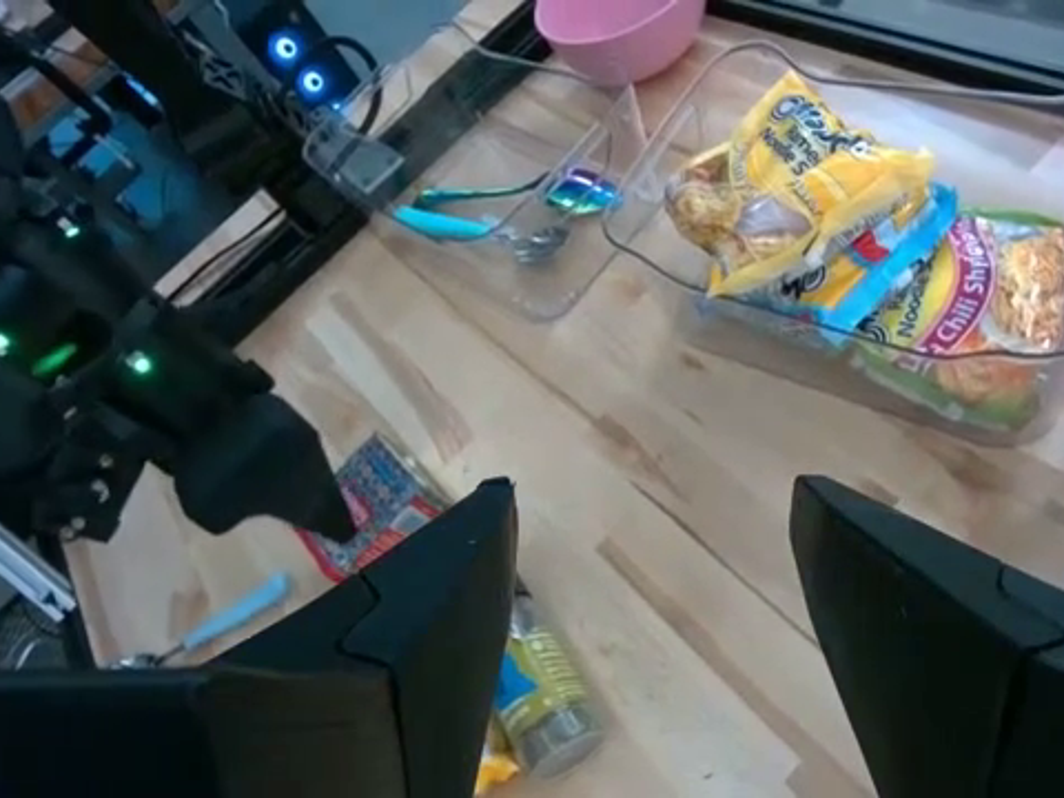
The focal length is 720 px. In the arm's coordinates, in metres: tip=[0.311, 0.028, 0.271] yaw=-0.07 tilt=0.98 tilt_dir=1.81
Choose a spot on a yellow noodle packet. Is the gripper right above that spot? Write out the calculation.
Yellow noodle packet: at (774, 198)
Going straight down, the gripper lands at: (878, 735)
Error right in the image ≈ 0.007 m (as if seen from straight overhead; perspective puts the point's pixel left of the landing spot)
Error up in the image ≈ 0.234 m
Image right, in the arm's axes = (cos(yaw), sin(yaw)) = (cos(-0.07), sin(-0.07)) = (0.998, -0.070)
Image up, in the arm's axes = (-sin(yaw), cos(yaw)) = (0.070, 0.998)
Move = error right * image right + error up * image up = 0.007 * (0.998, -0.070) + 0.234 * (0.070, 0.998) = (0.023, 0.233) m
Target = tip + move = (0.311, 0.028) + (0.023, 0.233) = (0.334, 0.261) m
Distance to move = sqrt(0.023^2 + 0.233^2) = 0.234 m
Lined up (within 0.02 m)? 0.234 >= 0.02, so no
